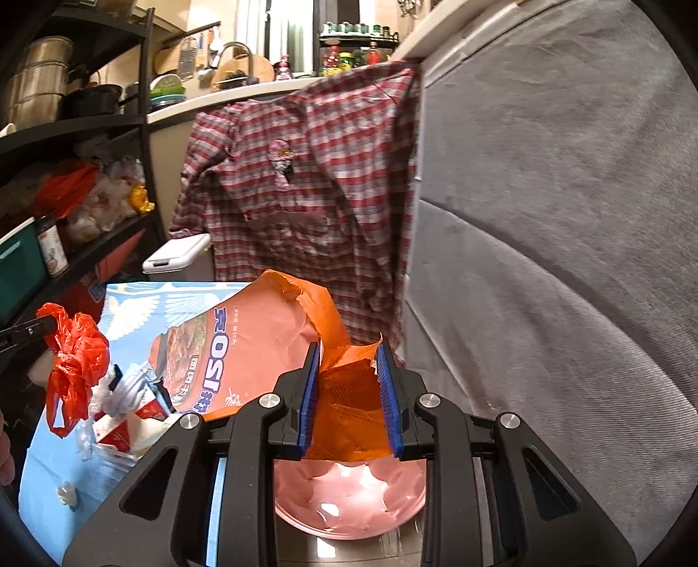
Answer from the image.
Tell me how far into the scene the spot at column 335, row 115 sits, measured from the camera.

48.7 cm

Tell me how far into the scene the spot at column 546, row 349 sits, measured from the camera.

14.9 cm

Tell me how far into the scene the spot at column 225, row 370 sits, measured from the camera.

18.1 cm

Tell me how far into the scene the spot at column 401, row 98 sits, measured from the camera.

38.8 cm

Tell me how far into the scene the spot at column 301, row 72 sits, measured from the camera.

107.9 cm

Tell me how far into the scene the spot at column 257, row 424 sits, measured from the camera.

6.7 cm

